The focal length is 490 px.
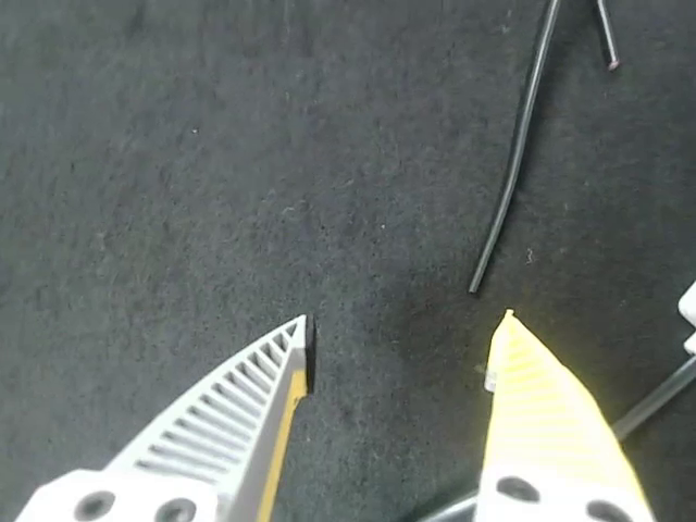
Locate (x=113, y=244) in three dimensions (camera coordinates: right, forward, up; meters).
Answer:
(-0.079, 0.176, 0.003)

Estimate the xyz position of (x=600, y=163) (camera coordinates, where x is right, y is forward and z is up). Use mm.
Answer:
(83, 156, 28)

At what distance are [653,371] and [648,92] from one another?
0.283 ft

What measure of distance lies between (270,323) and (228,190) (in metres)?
0.05

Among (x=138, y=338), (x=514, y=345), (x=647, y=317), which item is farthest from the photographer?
(x=138, y=338)

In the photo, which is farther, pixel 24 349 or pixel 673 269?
pixel 24 349

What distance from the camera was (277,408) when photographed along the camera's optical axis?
0.10m

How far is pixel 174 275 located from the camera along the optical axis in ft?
0.56

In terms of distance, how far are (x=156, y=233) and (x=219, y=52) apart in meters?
0.07

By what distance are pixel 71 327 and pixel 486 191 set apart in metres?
0.15

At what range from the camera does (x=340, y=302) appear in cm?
16.2

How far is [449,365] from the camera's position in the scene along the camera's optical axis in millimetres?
156

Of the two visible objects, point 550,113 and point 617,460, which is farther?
point 550,113

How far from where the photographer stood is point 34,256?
18.0cm

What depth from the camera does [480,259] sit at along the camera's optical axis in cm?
15.7

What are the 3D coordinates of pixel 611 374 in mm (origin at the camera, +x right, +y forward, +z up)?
(83, 149, -36)

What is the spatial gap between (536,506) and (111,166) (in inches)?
6.63

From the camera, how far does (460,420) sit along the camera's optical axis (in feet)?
0.50

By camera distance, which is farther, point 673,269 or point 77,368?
point 77,368

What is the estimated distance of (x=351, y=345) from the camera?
16.0 centimetres

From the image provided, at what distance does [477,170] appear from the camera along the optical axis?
16.1 cm

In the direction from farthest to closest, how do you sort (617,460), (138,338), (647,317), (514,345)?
(138,338)
(647,317)
(514,345)
(617,460)

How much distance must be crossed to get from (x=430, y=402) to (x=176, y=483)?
0.324 ft
